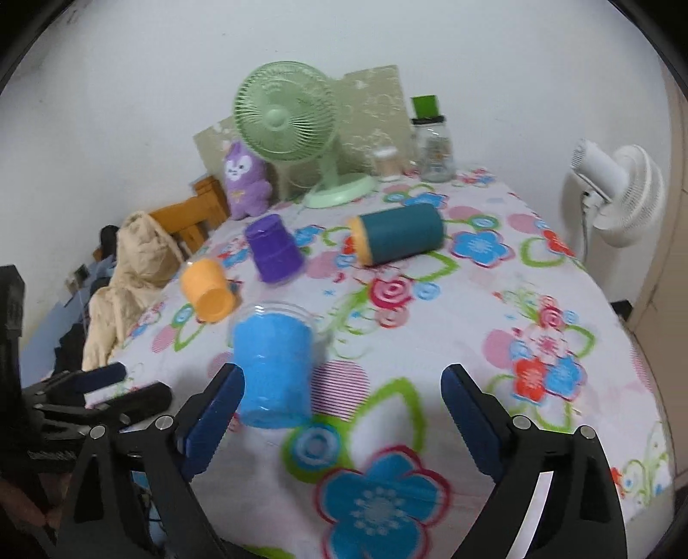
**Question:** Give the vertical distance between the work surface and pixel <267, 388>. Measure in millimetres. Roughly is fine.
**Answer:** 52

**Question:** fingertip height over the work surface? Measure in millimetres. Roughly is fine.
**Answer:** 74

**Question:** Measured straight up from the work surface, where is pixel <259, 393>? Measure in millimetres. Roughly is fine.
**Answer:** 52

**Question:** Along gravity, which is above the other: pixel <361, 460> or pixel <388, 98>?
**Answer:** pixel <388, 98>

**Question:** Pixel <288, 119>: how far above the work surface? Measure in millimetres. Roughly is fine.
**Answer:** 200

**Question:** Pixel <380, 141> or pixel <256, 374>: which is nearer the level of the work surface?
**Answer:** pixel <256, 374>

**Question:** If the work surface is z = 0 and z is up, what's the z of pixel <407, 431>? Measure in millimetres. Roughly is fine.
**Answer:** 0

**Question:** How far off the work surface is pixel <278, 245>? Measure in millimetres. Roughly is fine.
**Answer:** 52

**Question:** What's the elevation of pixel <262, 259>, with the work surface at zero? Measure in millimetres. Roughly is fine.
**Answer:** 43

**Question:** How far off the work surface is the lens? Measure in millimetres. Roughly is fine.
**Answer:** 180

